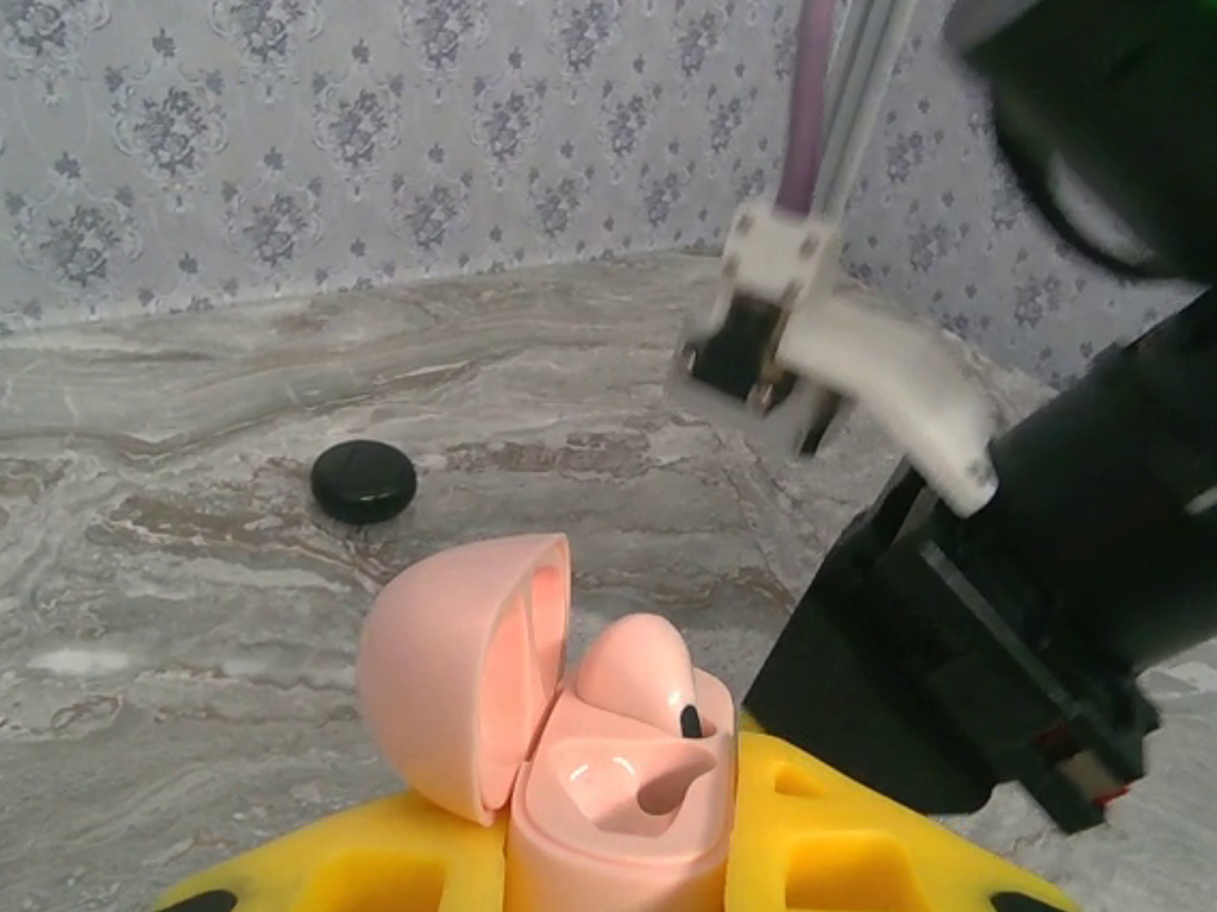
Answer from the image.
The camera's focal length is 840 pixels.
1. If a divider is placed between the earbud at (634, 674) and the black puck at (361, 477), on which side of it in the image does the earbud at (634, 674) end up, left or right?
Right
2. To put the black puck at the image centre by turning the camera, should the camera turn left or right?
Left
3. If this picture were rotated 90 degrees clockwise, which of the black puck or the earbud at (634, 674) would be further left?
The earbud
